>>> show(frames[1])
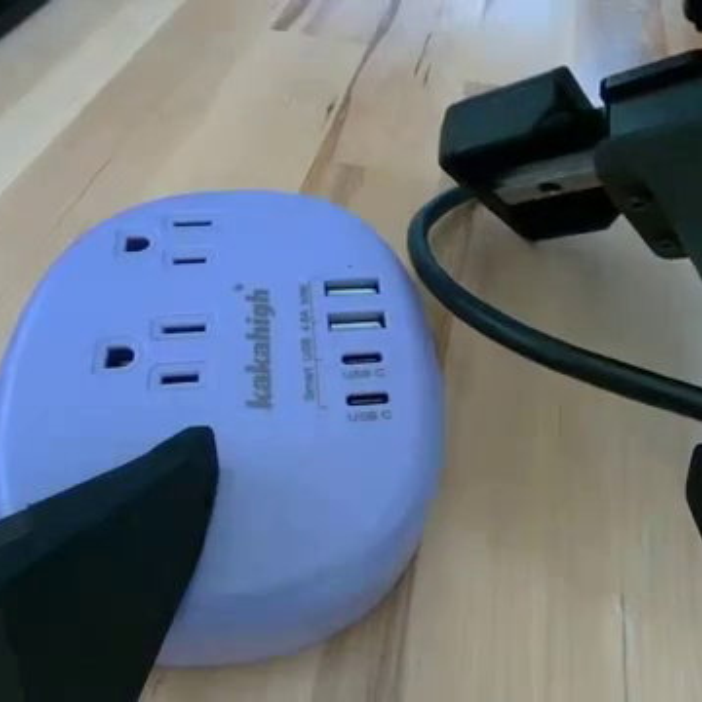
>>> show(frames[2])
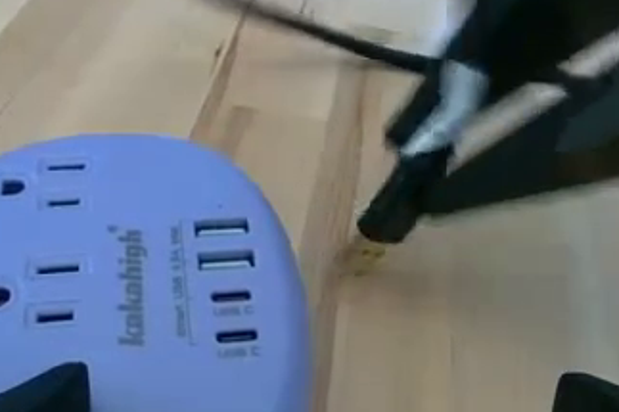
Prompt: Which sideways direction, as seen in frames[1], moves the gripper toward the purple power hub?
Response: left

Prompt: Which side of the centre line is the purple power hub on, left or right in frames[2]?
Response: left

